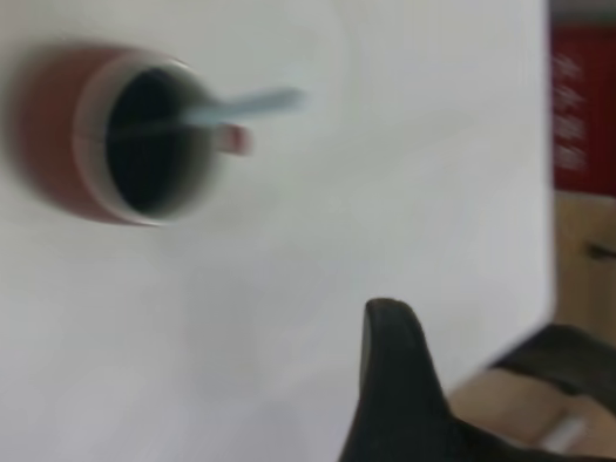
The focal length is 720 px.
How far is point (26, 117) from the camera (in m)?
0.39
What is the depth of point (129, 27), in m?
0.43
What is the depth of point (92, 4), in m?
0.41
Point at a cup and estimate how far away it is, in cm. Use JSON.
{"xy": [93, 95], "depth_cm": 32.9}
